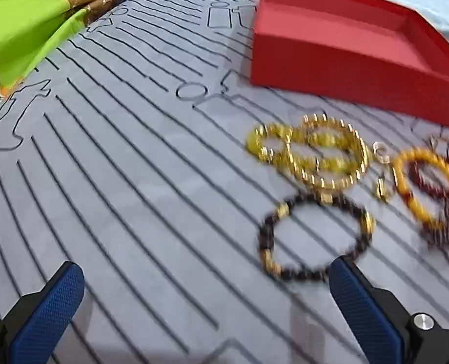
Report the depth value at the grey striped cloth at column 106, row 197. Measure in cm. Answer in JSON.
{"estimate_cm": 17.1}

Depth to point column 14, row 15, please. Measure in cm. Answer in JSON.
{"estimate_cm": 26.5}

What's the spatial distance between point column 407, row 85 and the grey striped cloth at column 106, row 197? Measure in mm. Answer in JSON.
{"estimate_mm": 247}

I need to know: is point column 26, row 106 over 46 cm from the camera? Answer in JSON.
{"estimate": false}

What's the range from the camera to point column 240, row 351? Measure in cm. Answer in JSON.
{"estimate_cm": 12.4}

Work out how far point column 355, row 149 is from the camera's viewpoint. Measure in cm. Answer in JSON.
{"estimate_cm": 20.3}

